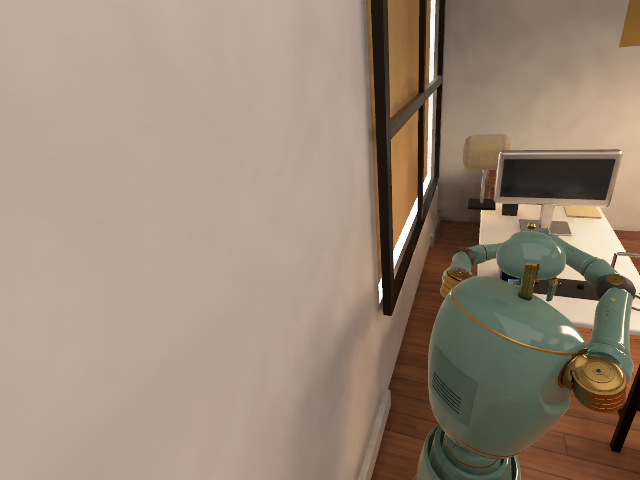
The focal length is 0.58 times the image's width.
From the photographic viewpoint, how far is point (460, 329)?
103.2 cm

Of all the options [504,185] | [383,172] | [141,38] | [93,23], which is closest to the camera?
[93,23]

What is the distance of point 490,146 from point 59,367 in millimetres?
2438

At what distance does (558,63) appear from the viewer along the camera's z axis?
3182 mm

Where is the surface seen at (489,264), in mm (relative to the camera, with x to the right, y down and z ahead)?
(882, 128, 1965)

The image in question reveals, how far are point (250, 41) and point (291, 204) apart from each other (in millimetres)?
348

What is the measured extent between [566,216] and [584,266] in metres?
1.42

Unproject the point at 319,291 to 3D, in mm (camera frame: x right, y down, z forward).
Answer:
(-1, 150, 1096)

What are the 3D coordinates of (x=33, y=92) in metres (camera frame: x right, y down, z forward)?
(-0.276, -0.142, 0.363)

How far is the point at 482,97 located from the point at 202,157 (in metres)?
3.58

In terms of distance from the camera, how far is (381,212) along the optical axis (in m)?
1.56

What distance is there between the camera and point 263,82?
734 millimetres

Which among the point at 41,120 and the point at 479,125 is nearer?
the point at 41,120

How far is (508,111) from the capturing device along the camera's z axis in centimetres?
347.9

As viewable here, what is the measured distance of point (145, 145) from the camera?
19.24 inches

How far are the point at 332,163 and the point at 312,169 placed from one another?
0.481 feet

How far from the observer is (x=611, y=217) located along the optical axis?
3564 millimetres

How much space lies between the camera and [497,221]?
93.98 inches

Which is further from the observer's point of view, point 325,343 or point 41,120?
point 325,343

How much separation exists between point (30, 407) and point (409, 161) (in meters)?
2.37

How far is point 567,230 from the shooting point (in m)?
2.16

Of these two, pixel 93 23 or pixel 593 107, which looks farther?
pixel 593 107

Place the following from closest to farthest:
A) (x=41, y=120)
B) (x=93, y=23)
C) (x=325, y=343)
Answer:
(x=41, y=120)
(x=93, y=23)
(x=325, y=343)
